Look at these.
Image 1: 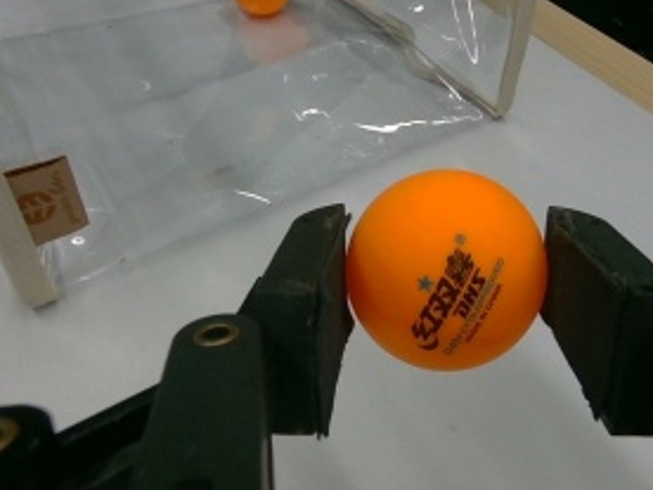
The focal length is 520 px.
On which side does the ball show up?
Right

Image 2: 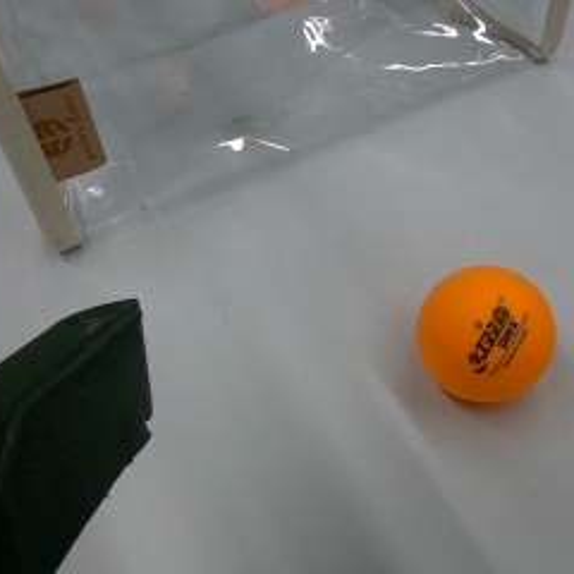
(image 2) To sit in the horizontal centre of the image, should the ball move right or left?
Left

